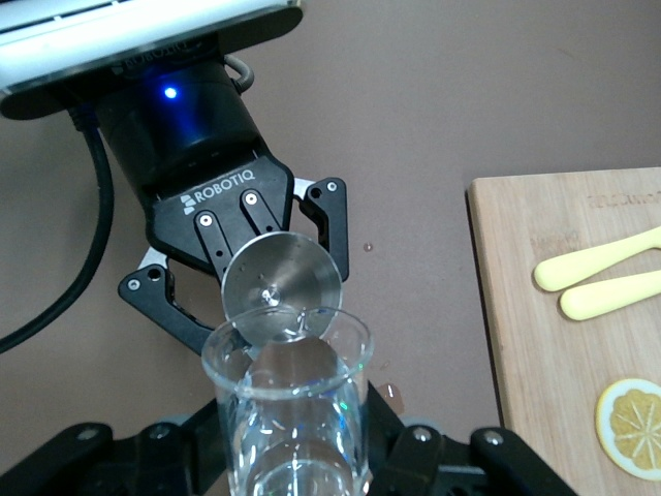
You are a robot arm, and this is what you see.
Does this frame include the small conical metal cup?
Yes.

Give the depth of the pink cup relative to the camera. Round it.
Pink cup not visible.

